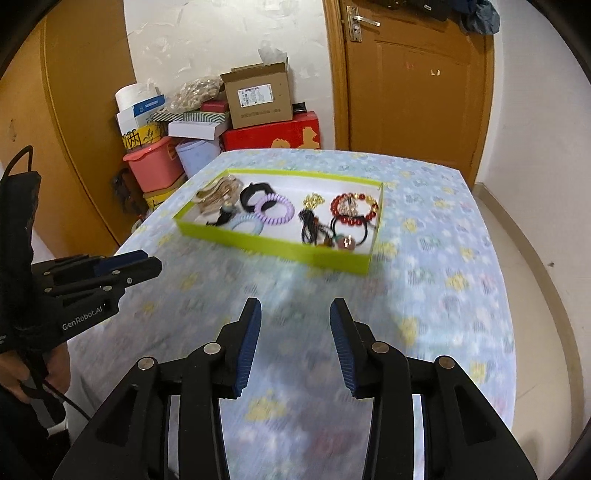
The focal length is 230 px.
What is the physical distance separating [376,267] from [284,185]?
21.1 cm

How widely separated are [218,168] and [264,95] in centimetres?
46.4

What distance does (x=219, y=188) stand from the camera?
13.20 inches

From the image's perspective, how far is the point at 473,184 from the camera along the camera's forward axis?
1.07 meters

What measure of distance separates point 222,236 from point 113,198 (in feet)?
2.67

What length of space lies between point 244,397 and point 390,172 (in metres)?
0.42

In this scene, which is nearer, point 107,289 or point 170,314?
point 107,289

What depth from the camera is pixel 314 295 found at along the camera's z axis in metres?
0.23

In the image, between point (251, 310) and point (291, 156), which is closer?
point (251, 310)

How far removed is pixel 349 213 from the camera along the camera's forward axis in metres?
0.30

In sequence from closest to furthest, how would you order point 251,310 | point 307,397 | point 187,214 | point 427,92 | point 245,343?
1. point 245,343
2. point 251,310
3. point 307,397
4. point 187,214
5. point 427,92

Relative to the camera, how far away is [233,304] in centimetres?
22.7

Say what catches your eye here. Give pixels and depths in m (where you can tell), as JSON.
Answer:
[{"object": "black band", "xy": [255, 194]}, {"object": "purple coil tie", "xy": [275, 209]}, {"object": "lime-green tray", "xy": [273, 246], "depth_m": 0.254}, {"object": "red bead bracelet", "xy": [351, 212]}, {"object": "table", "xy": [443, 295], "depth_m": 0.200}, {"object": "blue coil tie", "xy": [246, 225]}]

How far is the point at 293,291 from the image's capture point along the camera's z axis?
231 millimetres

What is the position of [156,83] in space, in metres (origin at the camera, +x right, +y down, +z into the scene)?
(-0.675, -0.808, 0.740)

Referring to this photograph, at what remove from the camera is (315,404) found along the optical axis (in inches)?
5.92

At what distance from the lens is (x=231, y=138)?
82.2 cm

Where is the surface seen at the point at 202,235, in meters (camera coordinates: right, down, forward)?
(-0.126, -0.018, 0.297)
